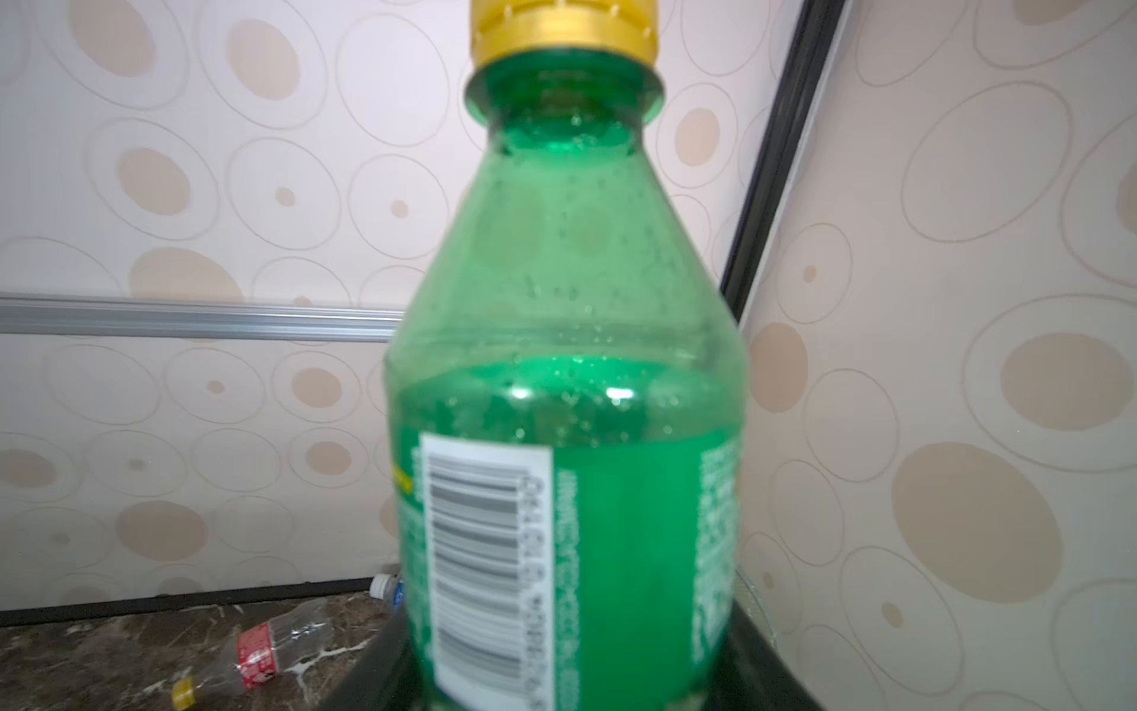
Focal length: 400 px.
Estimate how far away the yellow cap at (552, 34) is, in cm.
6.9
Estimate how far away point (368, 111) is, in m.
0.393
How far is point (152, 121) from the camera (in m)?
0.364
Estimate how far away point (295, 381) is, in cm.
50.9
